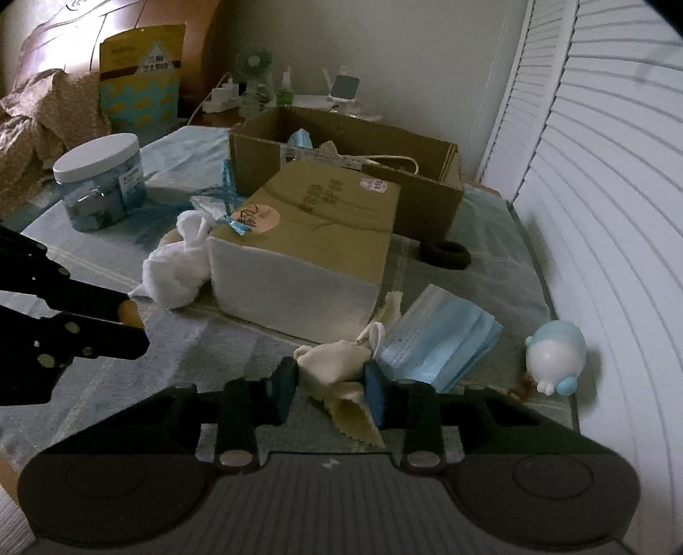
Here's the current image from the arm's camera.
To fit around the cardboard box @ (307, 278), the fingers should spread 9.1 centimetres.
In camera coordinates, the cardboard box @ (307, 278) has a depth of 15.9 centimetres.
A string stretched from the cardboard box @ (307, 278) to the blue mask @ (444, 332) would measure 8.5 centimetres.
The distance between the camera and the blue mask @ (444, 332) comes out to 17.6 centimetres.
